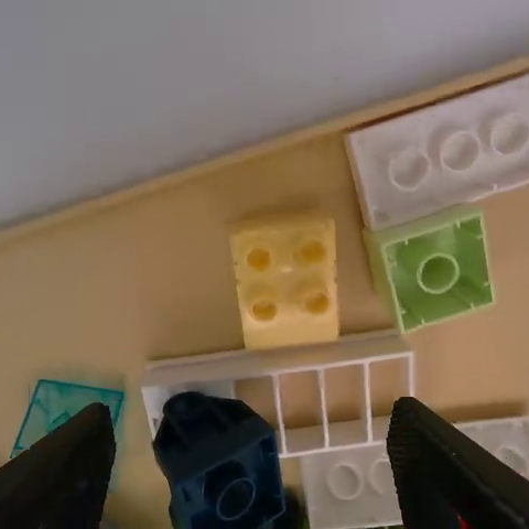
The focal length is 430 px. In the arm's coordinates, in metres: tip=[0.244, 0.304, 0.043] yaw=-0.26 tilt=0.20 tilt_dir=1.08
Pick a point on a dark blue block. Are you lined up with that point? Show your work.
Dark blue block: pixel (225, 463)
Spot straight below the gripper: (245, 333)
Error right in the image ≈ -0.007 m
Error up in the image ≈ -0.031 m
Image right, in the arm's axes = (cos(yaw), sin(yaw)) = (cos(-0.26), sin(-0.26)) = (0.966, -0.257)
Image up, in the arm's axes = (-sin(yaw), cos(yaw)) = (0.257, 0.966)
Move = error right × image right + error up × image up = -0.007 × (0.966, -0.257) + (-0.031) × (0.257, 0.966) = (-0.015, -0.028) m
New position = tip + move = (0.244, 0.304) + (-0.015, -0.028) = (0.229, 0.276) m
Length of the move = √((-0.015)² + (-0.028)²) = 0.032 m
Lined up (within 0.02 m)? 0.032 ≥ 0.02, so no
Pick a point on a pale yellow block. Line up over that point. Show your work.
Pale yellow block: pixel (288, 281)
Spot straight below the gripper: (245, 333)
Error right in the image ≈ 0.014 m
Error up in the image ≈ 0.019 m
Image right, in the arm's axes = (cos(yaw), sin(yaw)) = (cos(-0.26), sin(-0.26)) = (0.966, -0.257)
Image up, in the arm's axes = (-sin(yaw), cos(yaw)) = (0.257, 0.966)
Move = error right × image right + error up × image up = 0.014 × (0.966, -0.257) + 0.019 × (0.257, 0.966) = (0.018, 0.015) m
New position = tip + move = (0.244, 0.304) + (0.018, 0.015) = (0.262, 0.319) m
Length of the move = √(0.018² + 0.015²) = 0.023 m
Lined up before the move (within 0.02 m)? 0.023 ≥ 0.02, so no
